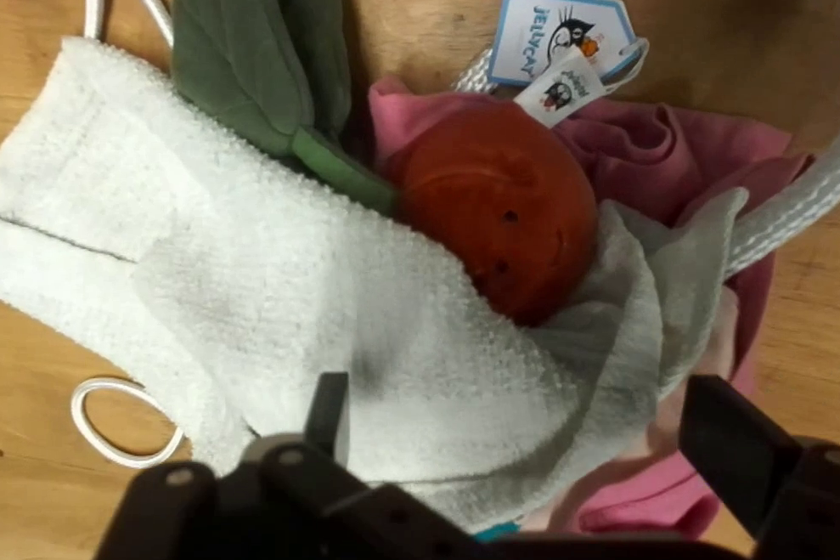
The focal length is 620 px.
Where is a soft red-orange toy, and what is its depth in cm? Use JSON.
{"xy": [489, 179], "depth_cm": 18.0}
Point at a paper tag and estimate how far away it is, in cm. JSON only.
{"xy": [546, 26], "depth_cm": 21.5}
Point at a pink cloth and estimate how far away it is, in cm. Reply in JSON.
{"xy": [663, 155], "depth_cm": 20.9}
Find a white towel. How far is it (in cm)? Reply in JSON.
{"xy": [214, 270], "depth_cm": 22.2}
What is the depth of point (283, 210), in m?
0.192
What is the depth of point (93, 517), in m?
0.416
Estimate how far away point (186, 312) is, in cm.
22.5
